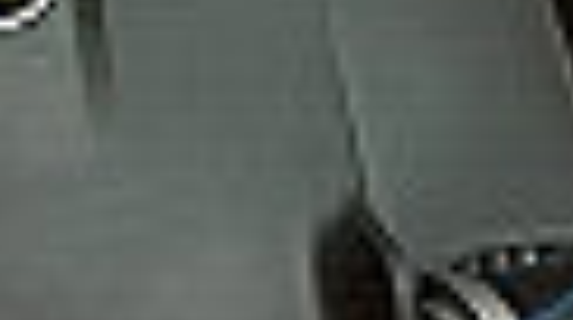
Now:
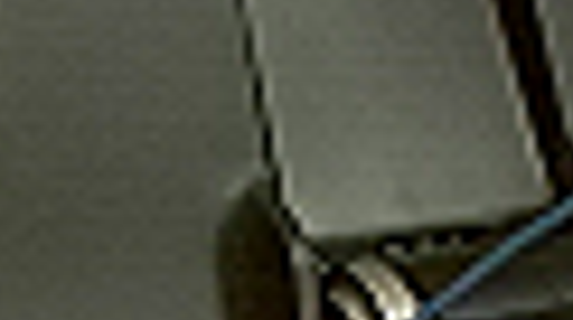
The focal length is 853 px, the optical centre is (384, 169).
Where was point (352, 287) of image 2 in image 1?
[453, 303]
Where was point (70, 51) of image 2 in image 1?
[177, 78]
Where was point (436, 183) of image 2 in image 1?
[511, 199]
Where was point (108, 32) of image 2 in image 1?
[211, 60]
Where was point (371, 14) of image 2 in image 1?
[445, 37]
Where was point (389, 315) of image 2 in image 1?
out of view
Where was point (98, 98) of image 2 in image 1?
[204, 123]
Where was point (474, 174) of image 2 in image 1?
[546, 190]
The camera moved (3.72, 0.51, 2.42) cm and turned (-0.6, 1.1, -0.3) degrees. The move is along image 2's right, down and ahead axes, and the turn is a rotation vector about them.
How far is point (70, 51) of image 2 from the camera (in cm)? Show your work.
In image 1: (177, 78)
Lens distortion: small
Without the rotation = (177, 78) rotated by (0.6, -1.1, 0.3) degrees = (160, 67)
Disparity in x = 160 - 70 = 90 px
Pixels from centre = 160 - 384 = -224 px
Depth = (focal length · move right - pixels from centre · move ahead) / disparity = (853 · 3.72 - (-224) · 2.42) / 90 = (3173.16 - (-542.08)) / 90 = 3715.24 / 90 = 41.3 cm
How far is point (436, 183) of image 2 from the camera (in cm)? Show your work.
In image 1: (511, 199)
Lens distortion: small
Without the rotation = (511, 199) rotated by (0.6, -1.1, 0.3) degrees = (494, 191)
Disparity in x = 494 - 436 = 58 px
Pixels from centre = 494 - 384 = 110 px
Depth = (focal length · move right - pixels from centre · move ahead) / disparity = (853 · 3.72 - 110 · 2.42) / 58 = (3173.16 - 266.2) / 58 = 2906.96 / 58 = 50.1 cm
